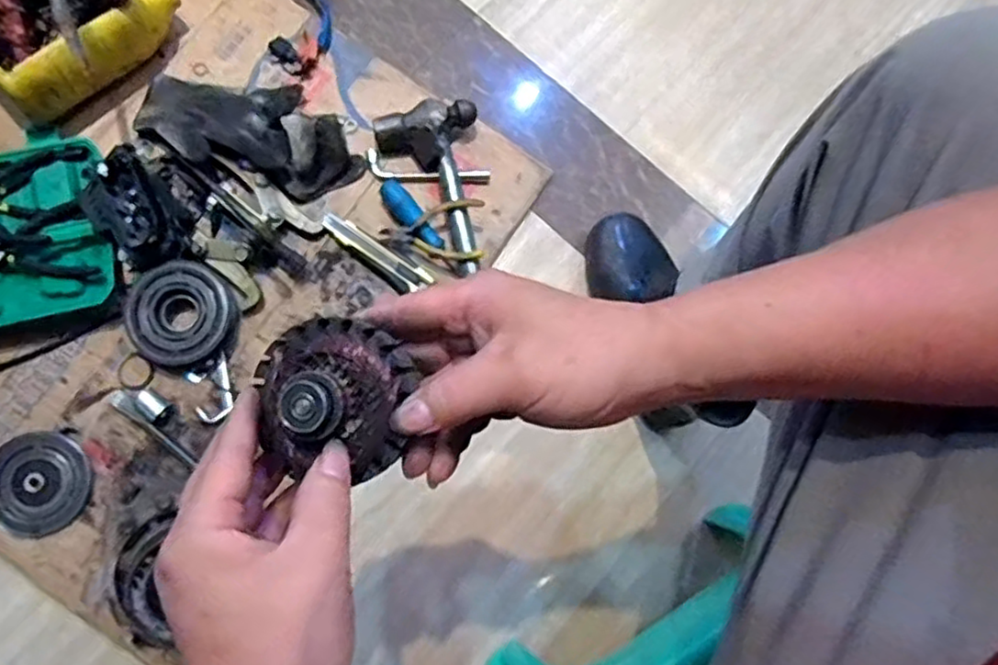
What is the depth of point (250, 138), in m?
0.758
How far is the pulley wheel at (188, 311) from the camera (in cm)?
74.8
